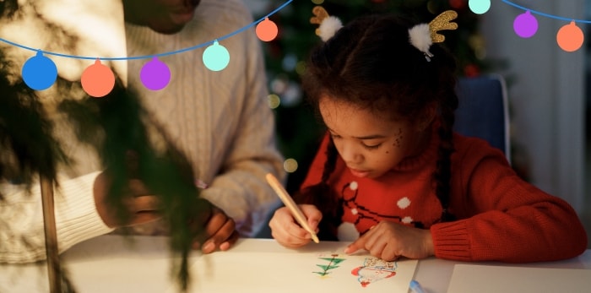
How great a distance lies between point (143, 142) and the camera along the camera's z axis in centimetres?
44

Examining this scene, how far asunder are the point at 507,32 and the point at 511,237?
2.32 m

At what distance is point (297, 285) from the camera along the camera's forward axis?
0.93 m

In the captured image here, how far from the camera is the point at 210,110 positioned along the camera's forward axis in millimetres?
1470

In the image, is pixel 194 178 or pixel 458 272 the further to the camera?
pixel 458 272

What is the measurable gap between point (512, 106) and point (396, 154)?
2.14 meters

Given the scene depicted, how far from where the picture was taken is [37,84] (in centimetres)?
50

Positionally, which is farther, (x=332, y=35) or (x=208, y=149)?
(x=208, y=149)

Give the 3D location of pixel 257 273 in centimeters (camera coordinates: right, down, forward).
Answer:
(-5, 19, 99)

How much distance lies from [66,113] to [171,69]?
0.95 metres

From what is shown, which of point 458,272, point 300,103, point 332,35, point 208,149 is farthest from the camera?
point 300,103

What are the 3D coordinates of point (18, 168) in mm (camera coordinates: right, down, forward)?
(-194, 15, 477)

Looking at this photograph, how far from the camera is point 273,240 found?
1.17 meters

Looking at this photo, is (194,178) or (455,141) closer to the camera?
(194,178)

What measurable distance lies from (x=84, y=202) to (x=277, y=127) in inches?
82.5

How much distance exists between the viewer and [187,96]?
1.44 metres

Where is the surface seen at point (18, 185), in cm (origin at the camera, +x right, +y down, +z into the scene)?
(-20, 3, 50)

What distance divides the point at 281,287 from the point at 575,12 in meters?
2.51

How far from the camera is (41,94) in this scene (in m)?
0.48

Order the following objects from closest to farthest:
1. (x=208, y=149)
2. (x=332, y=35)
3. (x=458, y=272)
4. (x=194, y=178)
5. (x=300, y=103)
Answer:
(x=194, y=178) → (x=458, y=272) → (x=332, y=35) → (x=208, y=149) → (x=300, y=103)

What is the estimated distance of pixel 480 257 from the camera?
1.00m

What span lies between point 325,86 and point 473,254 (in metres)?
0.37

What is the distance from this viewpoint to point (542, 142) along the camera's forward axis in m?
3.14
